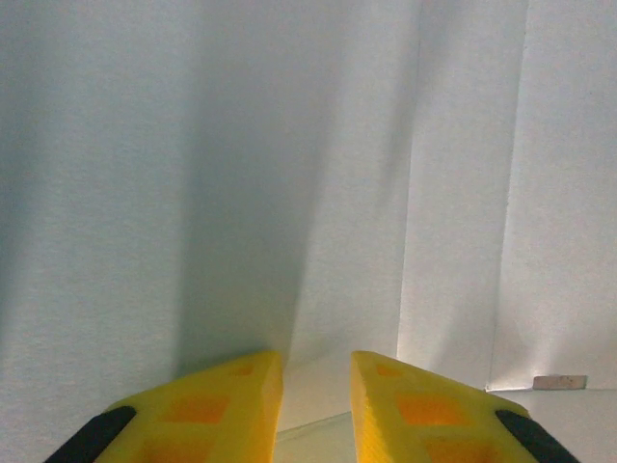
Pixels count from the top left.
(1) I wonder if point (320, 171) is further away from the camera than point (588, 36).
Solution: nope
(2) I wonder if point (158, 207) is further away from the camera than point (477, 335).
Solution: nope
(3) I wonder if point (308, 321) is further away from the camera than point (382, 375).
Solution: yep
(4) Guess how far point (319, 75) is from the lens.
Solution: 9.0 centimeters
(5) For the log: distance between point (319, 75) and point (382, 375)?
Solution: 6.9 centimeters
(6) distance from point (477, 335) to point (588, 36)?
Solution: 10.9 centimeters
